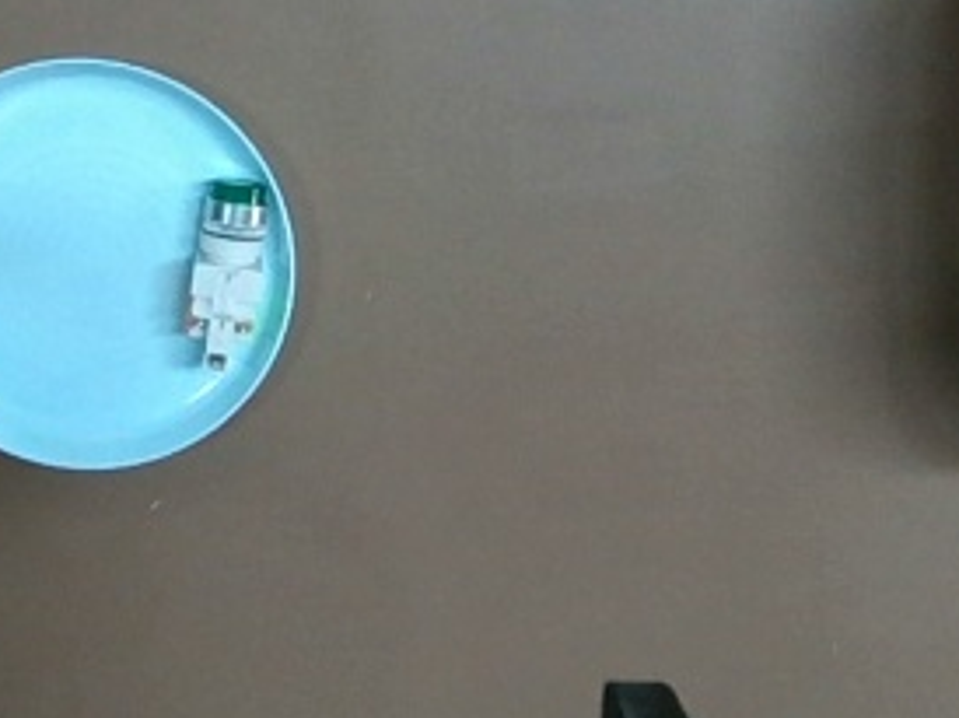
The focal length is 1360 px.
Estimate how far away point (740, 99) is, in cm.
59.8
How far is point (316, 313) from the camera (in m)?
0.616
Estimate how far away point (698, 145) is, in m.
0.602
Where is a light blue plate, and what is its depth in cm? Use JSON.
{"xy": [40, 211], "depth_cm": 60.4}
